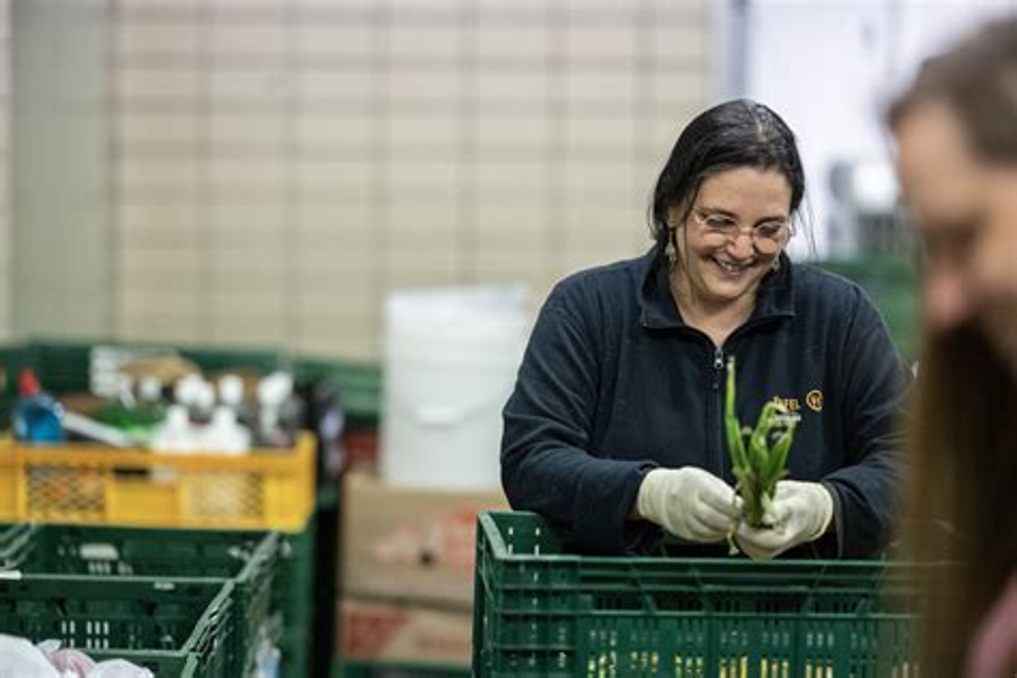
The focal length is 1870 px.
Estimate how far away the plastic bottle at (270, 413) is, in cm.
465.6
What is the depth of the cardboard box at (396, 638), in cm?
529.7
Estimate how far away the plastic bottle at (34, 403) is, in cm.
437.1
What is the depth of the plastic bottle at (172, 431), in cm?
437.5
